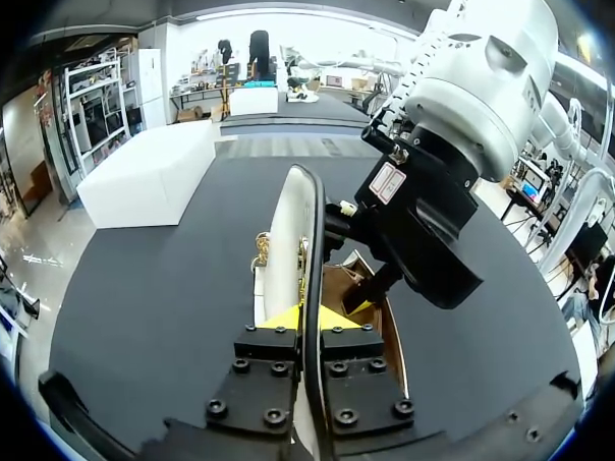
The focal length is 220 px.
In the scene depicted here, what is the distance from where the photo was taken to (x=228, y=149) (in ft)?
2.563

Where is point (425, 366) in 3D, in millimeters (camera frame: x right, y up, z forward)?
(181, -210, 246)

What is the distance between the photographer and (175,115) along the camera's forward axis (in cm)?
433.0

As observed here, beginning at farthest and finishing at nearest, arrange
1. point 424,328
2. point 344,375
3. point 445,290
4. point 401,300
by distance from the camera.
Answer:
1. point 401,300
2. point 424,328
3. point 445,290
4. point 344,375

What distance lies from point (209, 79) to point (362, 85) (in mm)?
3966

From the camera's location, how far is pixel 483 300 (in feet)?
1.087

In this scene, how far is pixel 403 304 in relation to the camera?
333 millimetres

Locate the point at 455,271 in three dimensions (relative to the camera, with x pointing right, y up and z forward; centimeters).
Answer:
(8.0, -2.2, 9.5)

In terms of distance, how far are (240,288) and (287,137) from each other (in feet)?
2.504

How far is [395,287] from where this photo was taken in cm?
36.0

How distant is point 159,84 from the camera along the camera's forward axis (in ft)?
10.841

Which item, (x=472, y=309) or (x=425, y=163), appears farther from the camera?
(x=472, y=309)

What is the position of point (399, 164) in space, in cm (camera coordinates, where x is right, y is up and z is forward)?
(6.2, 4.5, 13.2)

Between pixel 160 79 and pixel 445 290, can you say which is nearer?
pixel 445 290

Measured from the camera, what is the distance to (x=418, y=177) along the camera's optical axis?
11.9 centimetres

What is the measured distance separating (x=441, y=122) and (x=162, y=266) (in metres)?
0.465

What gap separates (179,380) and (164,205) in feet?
1.163

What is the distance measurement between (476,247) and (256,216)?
1.905ft

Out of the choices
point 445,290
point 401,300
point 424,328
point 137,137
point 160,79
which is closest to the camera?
point 445,290

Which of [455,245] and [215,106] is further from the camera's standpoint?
[215,106]

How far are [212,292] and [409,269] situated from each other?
0.315m

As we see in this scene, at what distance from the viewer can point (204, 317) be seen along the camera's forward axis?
29.0 cm

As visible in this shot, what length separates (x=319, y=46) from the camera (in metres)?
0.966
